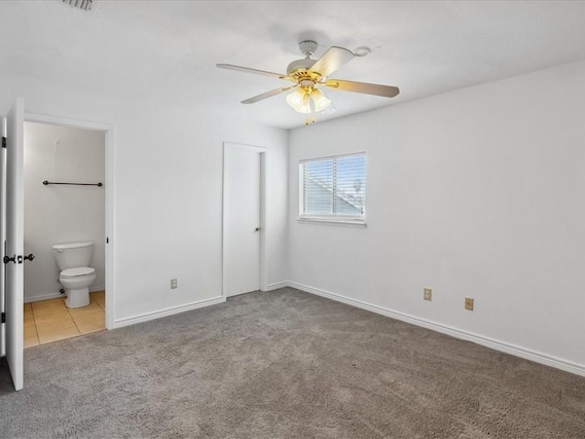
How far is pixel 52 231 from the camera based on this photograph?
4.55 metres

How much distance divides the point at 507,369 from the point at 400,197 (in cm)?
180

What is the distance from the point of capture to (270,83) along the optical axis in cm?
303

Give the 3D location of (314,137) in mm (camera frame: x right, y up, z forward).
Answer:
(292, 1096, 4539)

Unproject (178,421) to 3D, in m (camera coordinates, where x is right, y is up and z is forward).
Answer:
(-0.66, -1.17, 2.01)

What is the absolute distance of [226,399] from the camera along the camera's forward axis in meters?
2.22

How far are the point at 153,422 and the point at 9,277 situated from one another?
153 cm

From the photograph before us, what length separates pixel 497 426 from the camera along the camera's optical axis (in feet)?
6.28

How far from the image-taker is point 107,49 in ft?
7.97

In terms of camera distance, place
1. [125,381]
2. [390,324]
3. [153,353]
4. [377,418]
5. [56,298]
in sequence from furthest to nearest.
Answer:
1. [56,298]
2. [390,324]
3. [153,353]
4. [125,381]
5. [377,418]

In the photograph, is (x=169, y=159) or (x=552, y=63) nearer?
(x=552, y=63)

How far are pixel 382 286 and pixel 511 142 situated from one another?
6.25ft

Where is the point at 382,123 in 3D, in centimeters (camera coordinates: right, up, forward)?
(100, 105, 373)

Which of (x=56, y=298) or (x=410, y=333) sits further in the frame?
(x=56, y=298)

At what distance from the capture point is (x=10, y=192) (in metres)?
2.42

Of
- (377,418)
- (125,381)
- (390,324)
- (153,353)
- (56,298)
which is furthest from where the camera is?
(56,298)

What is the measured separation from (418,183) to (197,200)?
8.14 ft

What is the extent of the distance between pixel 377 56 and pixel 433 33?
0.42 meters

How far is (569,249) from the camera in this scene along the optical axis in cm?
250

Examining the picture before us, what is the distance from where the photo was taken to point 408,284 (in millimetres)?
3551

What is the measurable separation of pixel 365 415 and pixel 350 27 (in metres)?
2.33

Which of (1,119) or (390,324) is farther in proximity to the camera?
(390,324)

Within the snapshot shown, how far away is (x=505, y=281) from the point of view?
2846 millimetres
